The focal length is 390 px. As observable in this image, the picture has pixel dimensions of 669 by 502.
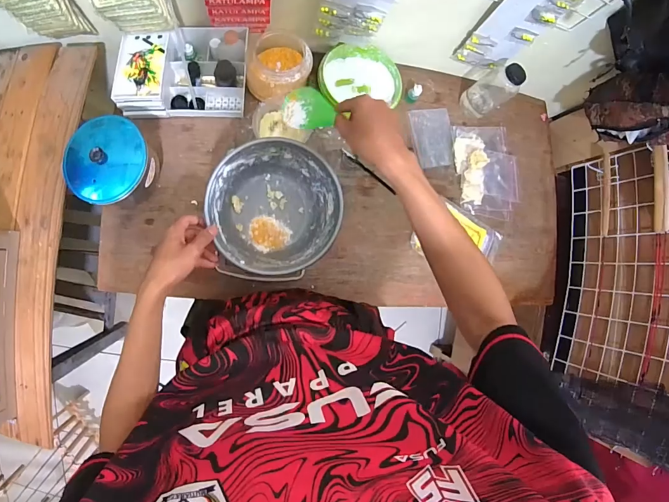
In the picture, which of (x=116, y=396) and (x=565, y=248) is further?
(x=565, y=248)

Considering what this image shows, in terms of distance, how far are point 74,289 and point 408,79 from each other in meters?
1.03

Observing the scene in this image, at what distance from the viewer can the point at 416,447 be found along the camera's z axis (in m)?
0.27

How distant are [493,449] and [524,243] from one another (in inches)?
25.33

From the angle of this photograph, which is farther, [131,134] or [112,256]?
[112,256]

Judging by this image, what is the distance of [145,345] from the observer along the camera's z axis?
0.41 m

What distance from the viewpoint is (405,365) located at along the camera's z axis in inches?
16.25

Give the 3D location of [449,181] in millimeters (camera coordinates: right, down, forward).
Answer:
(237, -138, 766)

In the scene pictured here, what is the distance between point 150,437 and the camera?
303 millimetres

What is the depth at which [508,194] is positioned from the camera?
78.2 centimetres

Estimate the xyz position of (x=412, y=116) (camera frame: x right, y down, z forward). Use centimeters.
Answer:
(16.5, -26.5, 74.6)

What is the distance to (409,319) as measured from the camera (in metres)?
1.54

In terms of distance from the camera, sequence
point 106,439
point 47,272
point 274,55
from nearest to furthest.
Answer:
point 106,439 → point 47,272 → point 274,55

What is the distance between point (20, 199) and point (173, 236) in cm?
33.5

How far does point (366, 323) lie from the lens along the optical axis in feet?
1.74

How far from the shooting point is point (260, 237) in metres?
0.63

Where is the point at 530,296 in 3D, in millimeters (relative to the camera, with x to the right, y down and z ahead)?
(451, 102, 803)

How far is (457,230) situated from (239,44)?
468mm

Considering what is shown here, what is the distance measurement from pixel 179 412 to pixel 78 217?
1141 mm

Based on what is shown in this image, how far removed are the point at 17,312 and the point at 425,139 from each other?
0.84 meters

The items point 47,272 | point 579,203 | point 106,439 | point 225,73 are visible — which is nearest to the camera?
point 106,439

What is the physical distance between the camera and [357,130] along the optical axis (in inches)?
18.24

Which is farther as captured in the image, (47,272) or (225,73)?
(225,73)
